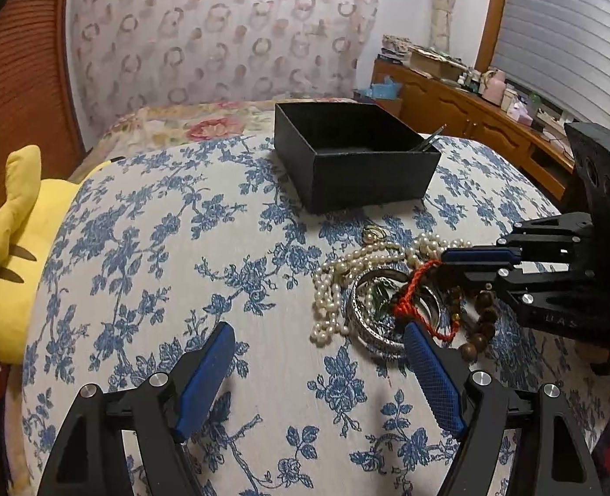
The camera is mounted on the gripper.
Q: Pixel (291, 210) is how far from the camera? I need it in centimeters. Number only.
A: 23
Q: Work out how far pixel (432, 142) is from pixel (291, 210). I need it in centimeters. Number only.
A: 29
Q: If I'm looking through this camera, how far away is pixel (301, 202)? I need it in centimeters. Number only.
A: 23
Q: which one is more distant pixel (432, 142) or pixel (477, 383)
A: pixel (432, 142)
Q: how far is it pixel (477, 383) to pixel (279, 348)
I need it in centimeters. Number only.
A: 11
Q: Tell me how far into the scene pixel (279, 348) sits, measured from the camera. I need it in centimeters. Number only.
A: 15
